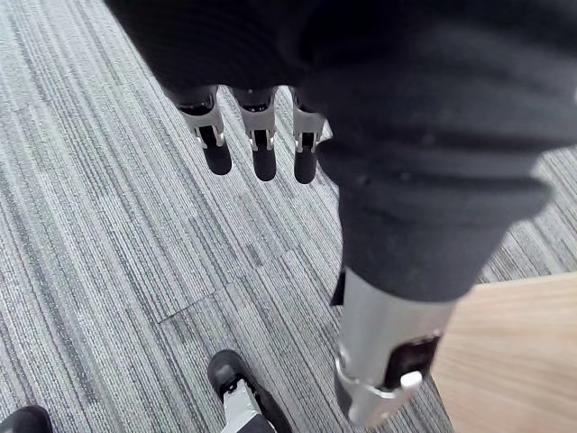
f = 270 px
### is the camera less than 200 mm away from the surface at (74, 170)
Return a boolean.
False

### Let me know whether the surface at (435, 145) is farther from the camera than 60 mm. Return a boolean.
False

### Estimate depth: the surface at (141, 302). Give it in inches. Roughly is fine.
18 in

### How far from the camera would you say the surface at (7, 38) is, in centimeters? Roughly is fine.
52 cm

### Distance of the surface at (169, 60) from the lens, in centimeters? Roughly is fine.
6 cm

